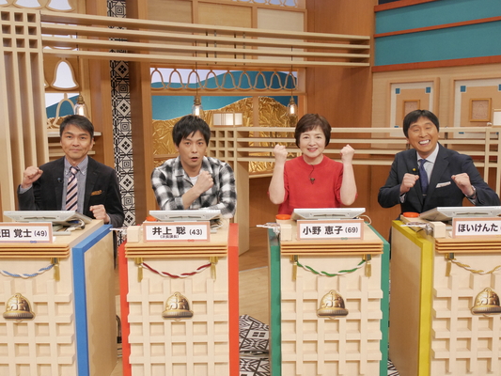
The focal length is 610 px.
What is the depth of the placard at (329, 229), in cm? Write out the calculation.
Edge pixels: (297, 230), (363, 228)
Real span ≈ 30.2 cm
Span in the image = √((363 - 297)² + (230 - 228)²) = 66 px
Distance = focal length · real span / span in the image = 610 · 30.2 / 66 = 279.1 cm
